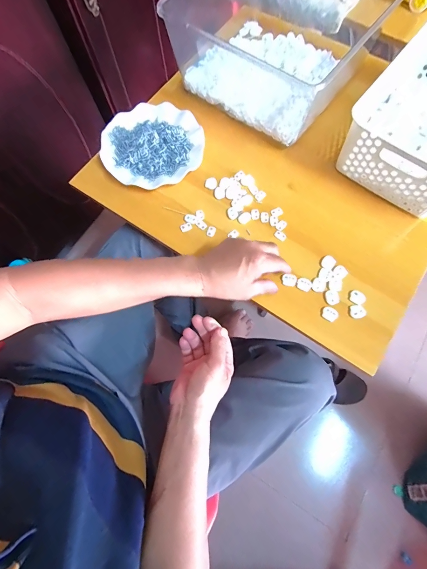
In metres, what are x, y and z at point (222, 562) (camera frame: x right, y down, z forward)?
(0.025, 0.776, 0.776)

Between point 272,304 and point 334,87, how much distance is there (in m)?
0.44

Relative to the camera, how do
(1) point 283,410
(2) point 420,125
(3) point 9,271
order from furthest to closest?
(2) point 420,125 > (1) point 283,410 > (3) point 9,271

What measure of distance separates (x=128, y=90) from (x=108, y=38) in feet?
0.42

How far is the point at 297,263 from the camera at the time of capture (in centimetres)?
45.1

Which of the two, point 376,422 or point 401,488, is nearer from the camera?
point 401,488

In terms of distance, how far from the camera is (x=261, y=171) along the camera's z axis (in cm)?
50.2

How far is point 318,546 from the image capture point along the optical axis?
0.72m

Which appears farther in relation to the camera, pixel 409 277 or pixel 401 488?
pixel 401 488

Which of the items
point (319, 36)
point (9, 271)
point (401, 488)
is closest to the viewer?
point (9, 271)

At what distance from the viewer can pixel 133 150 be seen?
0.50 metres

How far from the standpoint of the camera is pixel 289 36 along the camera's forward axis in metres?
0.58

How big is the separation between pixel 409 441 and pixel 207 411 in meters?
0.77

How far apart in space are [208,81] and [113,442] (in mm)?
625

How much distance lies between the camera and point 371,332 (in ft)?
1.34

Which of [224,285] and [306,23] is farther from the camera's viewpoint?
[306,23]

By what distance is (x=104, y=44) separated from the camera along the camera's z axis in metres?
0.68

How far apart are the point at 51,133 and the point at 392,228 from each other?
0.97 m

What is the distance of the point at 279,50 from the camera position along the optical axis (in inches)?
22.84

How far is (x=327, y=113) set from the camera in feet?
1.75

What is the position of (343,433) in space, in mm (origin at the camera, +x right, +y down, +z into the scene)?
(429, 490, 916)

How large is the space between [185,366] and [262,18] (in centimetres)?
76.1

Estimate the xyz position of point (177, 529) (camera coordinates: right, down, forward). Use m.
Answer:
(-0.039, 0.268, 0.304)
